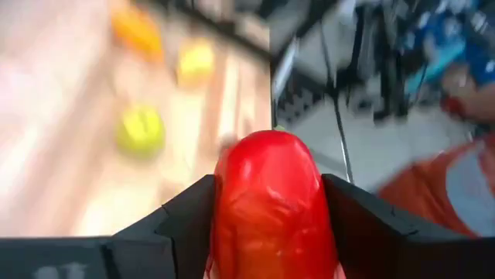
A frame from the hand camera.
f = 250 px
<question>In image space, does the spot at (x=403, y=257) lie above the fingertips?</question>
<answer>No.</answer>
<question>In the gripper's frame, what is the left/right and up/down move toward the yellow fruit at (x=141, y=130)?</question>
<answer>17.0 centimetres to the left, 5.5 centimetres down.</answer>
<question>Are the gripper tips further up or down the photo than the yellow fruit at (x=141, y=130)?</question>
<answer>Down.</answer>
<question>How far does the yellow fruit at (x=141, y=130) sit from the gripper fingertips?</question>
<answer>Approx. 31.3 centimetres.</answer>
